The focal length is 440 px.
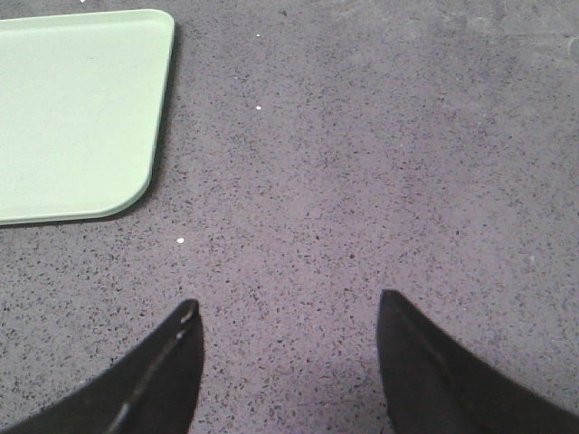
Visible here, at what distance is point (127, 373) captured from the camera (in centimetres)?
7.9

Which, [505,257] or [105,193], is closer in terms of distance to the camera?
[505,257]

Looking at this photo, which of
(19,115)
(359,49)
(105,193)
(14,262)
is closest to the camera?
(14,262)

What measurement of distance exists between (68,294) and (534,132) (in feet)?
1.19

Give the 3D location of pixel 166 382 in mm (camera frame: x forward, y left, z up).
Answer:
(82, 22, -32)

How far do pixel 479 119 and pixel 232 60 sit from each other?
0.758 ft

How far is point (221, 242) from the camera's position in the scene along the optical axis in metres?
0.31

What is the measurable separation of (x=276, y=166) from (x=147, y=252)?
115mm

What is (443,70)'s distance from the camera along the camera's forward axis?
1.336 ft

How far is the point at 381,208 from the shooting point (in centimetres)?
31.8

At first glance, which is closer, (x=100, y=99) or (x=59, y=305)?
(x=59, y=305)

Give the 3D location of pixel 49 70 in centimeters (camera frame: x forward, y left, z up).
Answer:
(43.2, 22.8, 13.0)

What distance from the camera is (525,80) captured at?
39.3 centimetres

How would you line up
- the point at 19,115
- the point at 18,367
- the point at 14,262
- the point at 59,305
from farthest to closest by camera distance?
the point at 19,115 > the point at 14,262 > the point at 59,305 > the point at 18,367

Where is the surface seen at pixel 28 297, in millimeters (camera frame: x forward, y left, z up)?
(290, 167, -58)

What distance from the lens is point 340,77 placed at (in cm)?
40.9

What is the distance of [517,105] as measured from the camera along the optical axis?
0.38m

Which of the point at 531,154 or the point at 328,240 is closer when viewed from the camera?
the point at 328,240

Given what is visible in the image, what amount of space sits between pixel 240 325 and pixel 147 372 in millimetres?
198

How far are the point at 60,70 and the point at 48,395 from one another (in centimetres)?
30.9

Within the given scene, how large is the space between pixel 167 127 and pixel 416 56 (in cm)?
23.9

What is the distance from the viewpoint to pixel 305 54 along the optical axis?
0.43 metres

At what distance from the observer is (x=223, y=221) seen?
318mm
